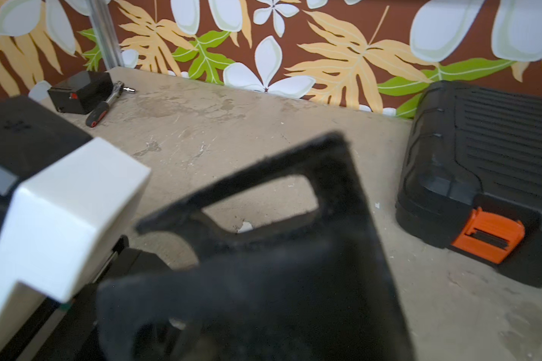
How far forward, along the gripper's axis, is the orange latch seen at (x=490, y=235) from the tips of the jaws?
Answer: 112 millimetres along the approach axis.
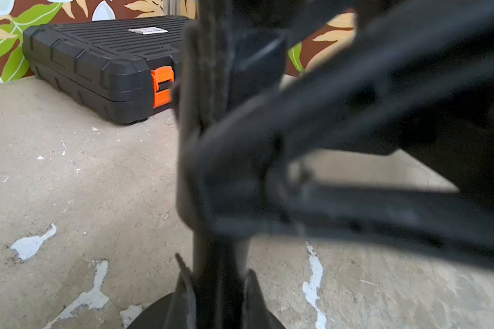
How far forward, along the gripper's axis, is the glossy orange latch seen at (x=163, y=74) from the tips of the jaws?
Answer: 291 millimetres along the approach axis.
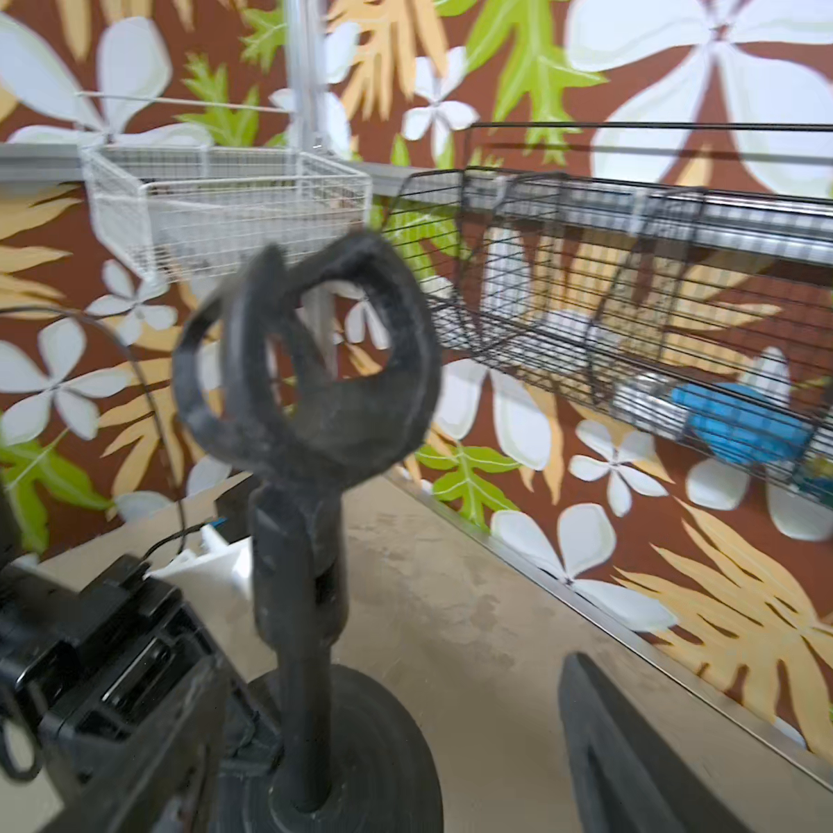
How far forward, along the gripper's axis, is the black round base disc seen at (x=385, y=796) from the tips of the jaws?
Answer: 42 millimetres along the approach axis.
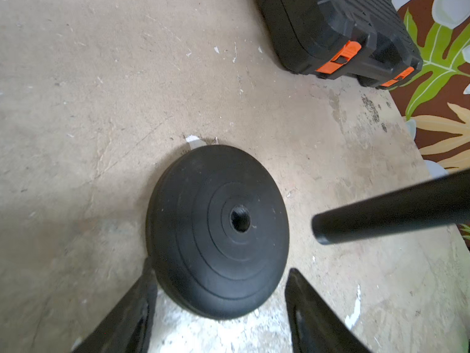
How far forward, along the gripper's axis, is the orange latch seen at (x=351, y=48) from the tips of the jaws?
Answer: 226 millimetres along the approach axis.
